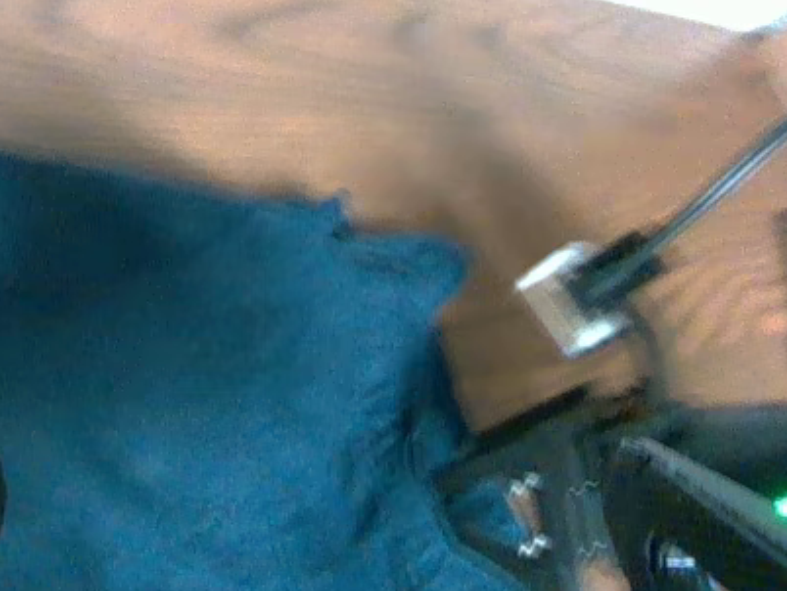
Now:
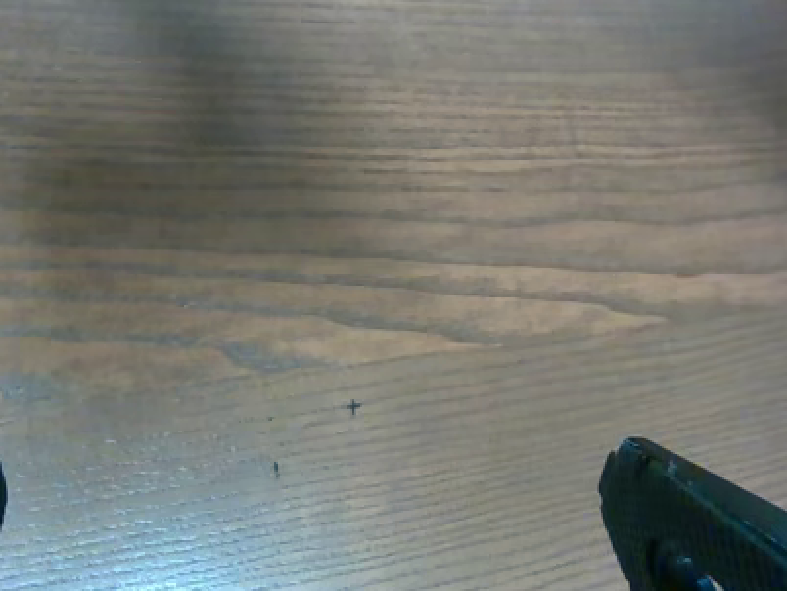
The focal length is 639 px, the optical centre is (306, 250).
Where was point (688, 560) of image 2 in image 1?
on the gripper
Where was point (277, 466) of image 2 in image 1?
out of view
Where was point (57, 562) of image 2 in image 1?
out of view
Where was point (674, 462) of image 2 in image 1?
on the gripper
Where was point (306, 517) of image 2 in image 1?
out of view
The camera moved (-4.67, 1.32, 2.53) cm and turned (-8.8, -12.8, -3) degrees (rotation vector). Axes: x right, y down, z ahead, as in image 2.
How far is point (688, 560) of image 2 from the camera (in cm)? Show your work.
Same point in image 1: it moves with the camera, so can't triangulate
Depth ≈ 7.5 cm
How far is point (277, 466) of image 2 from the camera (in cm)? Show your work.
Same point in image 1: out of view, so can't triangulate
Depth ≈ 23.9 cm
